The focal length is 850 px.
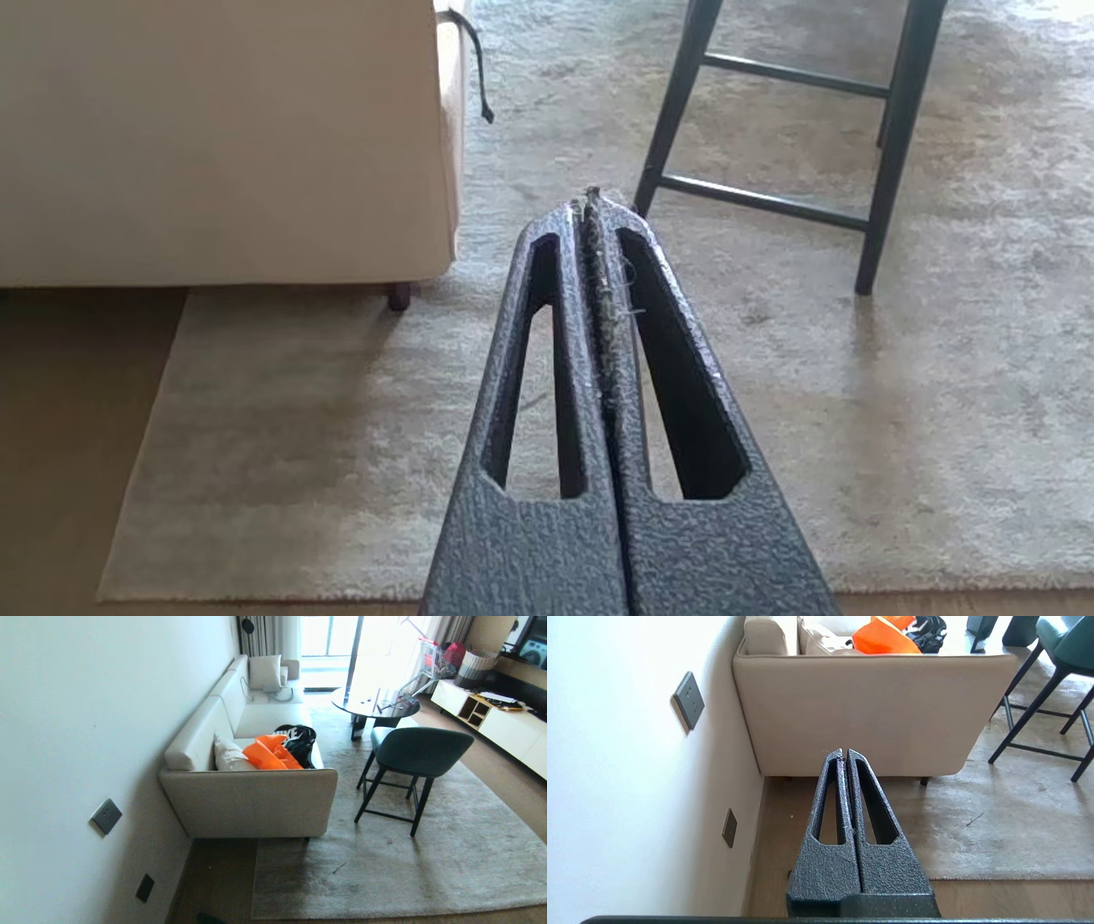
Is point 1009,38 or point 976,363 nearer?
point 976,363

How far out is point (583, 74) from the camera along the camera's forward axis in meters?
1.66

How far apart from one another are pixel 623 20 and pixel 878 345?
889mm

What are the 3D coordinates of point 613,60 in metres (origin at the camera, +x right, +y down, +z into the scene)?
(0.131, -0.496, 1.689)

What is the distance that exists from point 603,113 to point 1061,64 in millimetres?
938

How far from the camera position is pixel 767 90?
164.5cm

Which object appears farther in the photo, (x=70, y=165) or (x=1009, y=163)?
(x=1009, y=163)

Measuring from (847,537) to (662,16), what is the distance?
114.1cm

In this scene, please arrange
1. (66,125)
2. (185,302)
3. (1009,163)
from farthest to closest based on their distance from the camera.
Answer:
(1009,163), (185,302), (66,125)

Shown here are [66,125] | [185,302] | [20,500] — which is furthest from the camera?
[185,302]

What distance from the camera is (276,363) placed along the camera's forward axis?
48.83 inches

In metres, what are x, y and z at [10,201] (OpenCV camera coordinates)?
(-0.655, -0.131, 1.006)

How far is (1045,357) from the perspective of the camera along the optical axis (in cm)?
127.9

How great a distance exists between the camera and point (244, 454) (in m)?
1.15

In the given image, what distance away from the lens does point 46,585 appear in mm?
1045

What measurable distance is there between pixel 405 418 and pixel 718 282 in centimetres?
53.0

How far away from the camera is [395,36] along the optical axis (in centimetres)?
85.3

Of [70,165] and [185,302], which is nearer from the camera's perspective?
[70,165]

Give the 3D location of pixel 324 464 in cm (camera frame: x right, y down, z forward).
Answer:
(-30.3, 21.1, 114.6)

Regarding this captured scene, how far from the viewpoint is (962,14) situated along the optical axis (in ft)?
5.92

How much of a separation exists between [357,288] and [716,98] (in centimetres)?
78.1

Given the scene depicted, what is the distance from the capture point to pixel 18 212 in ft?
3.36

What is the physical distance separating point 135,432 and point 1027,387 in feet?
4.15
